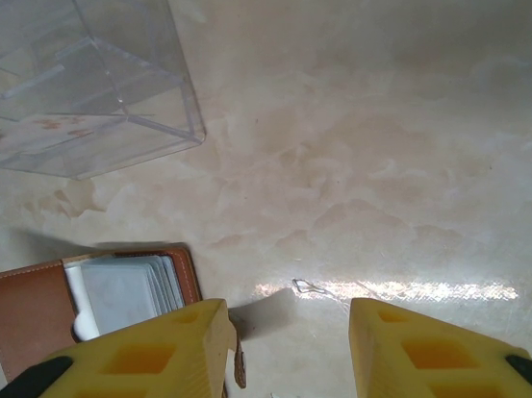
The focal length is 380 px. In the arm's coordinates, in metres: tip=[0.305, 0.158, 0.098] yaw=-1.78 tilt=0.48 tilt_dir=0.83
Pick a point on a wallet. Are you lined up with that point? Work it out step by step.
Wallet: at (18, 313)
Where the gripper would land: (367, 212)
Offset right in the picture ≈ -0.228 m
Offset up in the picture ≈ -0.093 m
Picture right, in the arm's axes = (cos(yaw), sin(yaw)) = (cos(-1.78), sin(-1.78)) = (-0.208, -0.978)
Picture up, in the arm's axes = (-sin(yaw), cos(yaw)) = (0.978, -0.208)
Move = offset right * picture right + offset up * picture up = -0.228 * (-0.208, -0.978) + (-0.093) * (0.978, -0.208) = (-0.044, 0.242) m
Target = tip + move = (0.305, 0.158) + (-0.044, 0.242) = (0.261, 0.400) m
Distance to move = sqrt((-0.044)^2 + 0.242^2) = 0.246 m
Lined up (within 0.02 m)? 0.246 >= 0.02, so no
